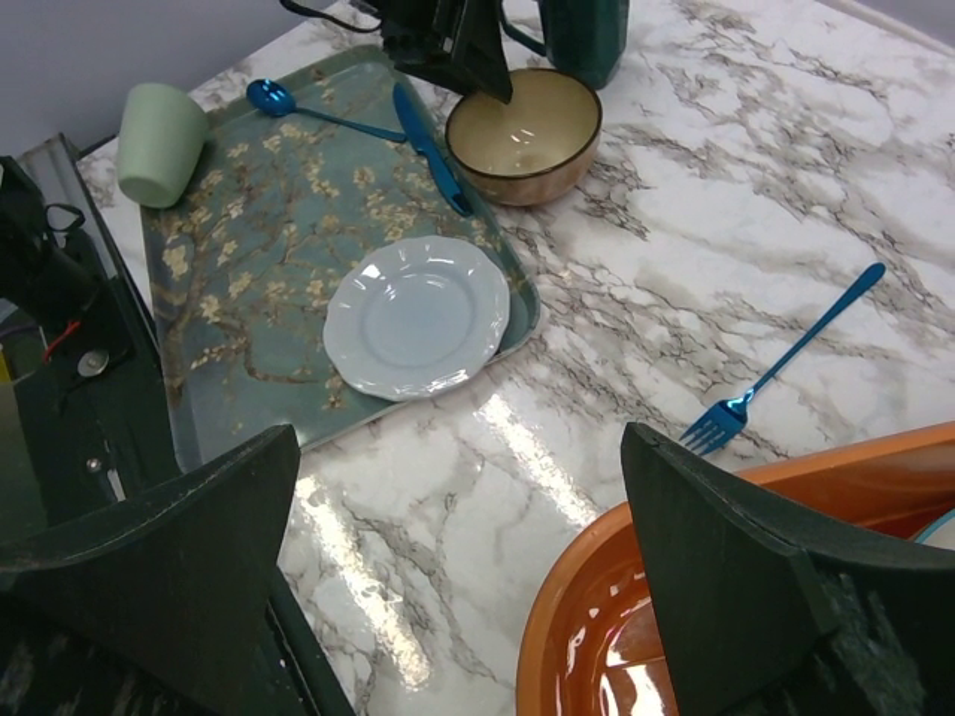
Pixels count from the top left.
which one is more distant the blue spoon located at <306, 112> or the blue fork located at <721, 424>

The blue spoon.

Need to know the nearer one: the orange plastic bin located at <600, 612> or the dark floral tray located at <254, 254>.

The orange plastic bin.

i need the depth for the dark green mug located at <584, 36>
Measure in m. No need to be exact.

Approx. 0.51 meters.

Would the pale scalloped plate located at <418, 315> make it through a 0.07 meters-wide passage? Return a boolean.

False

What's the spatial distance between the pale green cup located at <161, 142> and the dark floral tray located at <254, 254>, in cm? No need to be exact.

Approx. 16 centimeters.

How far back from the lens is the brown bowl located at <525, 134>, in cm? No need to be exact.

Approx. 53 centimeters.

